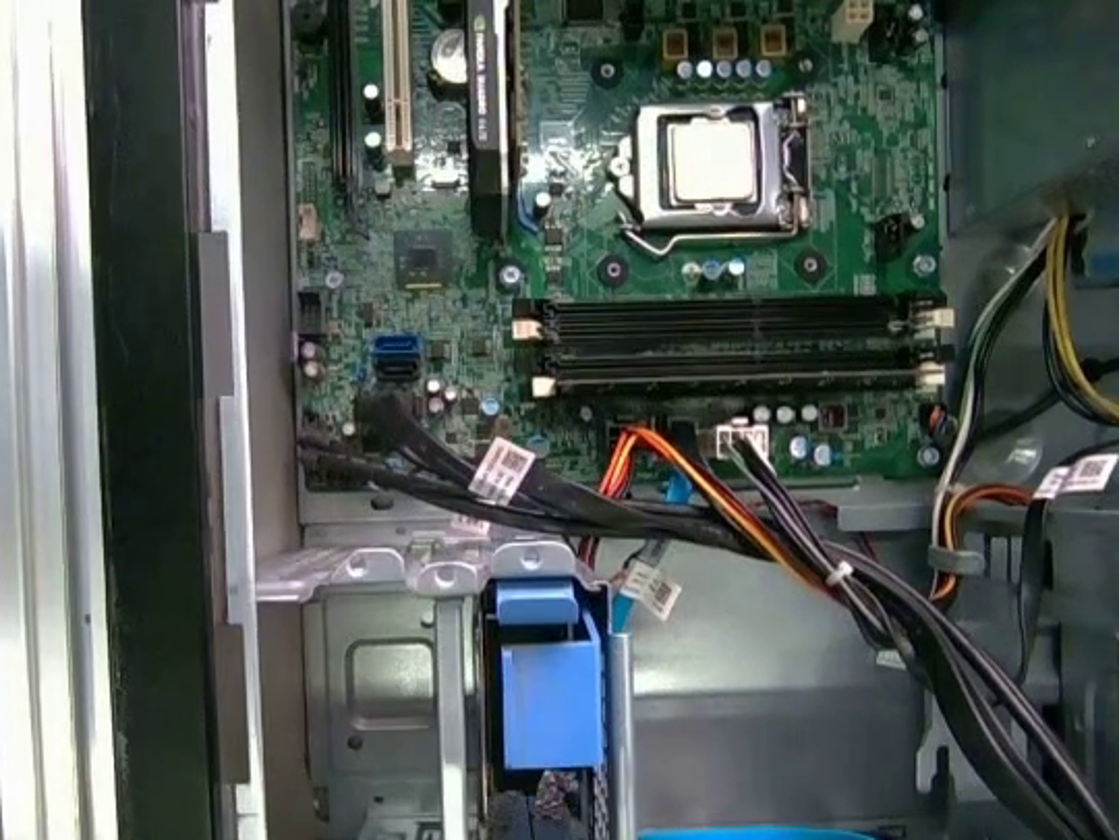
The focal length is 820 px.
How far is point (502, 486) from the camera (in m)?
0.24
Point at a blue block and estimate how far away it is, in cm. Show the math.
Location: (550, 679)
Edges: (551, 643), (556, 767)
Size in pixels = √((556 - 551)² + (767 - 643)²) = 124 px
Physical size ≈ 2.6 cm
Distance from the camera = focal length × physical size / size in pixels = 820 × 2.6 / 124 = 17.2 cm
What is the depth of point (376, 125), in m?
0.30
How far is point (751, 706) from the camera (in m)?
0.33
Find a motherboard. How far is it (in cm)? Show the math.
Location: (587, 218)
Edges: (297, 241), (939, 241)
Size in pixels = 939 - 297 = 642 px
Physical size ≈ 24.3 cm
Distance from the camera = focal length × physical size / size in pixels = 820 × 24.3 / 642 = 31.0 cm
